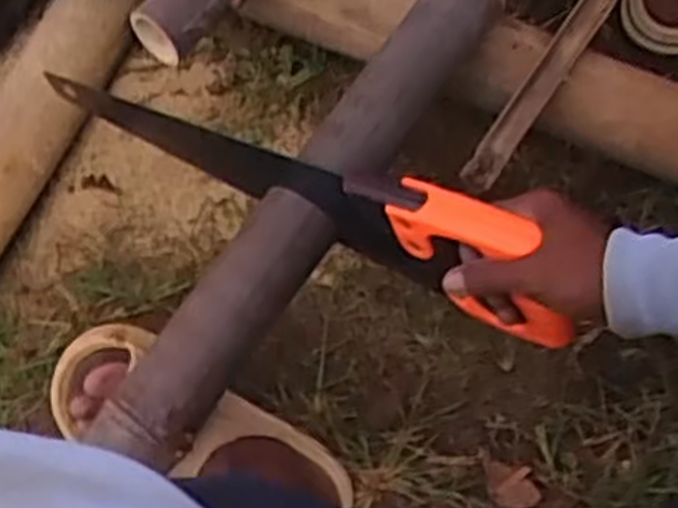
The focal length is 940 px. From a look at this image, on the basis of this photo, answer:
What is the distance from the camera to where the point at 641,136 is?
80.7 cm

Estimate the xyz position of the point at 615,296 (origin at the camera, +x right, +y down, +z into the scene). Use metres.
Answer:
(0.161, 0.025, 0.548)

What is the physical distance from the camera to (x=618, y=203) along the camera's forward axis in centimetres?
86.7

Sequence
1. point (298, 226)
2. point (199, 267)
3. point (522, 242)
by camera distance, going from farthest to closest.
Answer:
point (199, 267), point (298, 226), point (522, 242)

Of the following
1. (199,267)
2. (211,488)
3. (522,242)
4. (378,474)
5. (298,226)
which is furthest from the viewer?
(199,267)

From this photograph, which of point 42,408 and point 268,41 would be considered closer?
point 42,408

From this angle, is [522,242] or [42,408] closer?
[522,242]

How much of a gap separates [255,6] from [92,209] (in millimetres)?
270

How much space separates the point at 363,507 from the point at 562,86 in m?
0.394

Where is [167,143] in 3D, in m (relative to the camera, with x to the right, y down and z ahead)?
(-0.143, -0.092, 0.774)

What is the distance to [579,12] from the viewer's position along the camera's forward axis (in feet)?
2.694

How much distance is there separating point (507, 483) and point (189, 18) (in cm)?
47.3

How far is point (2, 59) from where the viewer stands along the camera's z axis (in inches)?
41.70

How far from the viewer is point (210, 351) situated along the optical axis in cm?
66.9

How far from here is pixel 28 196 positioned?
899 mm

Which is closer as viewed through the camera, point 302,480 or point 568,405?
point 302,480

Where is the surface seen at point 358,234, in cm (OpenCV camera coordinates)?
(1.5, -1.4, 70.4)

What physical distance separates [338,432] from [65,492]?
498mm

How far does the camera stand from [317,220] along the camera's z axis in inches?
27.56

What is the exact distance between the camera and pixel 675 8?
890 mm

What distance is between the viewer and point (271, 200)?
0.715m

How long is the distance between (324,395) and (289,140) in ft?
0.876

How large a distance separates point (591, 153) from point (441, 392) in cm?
26.3
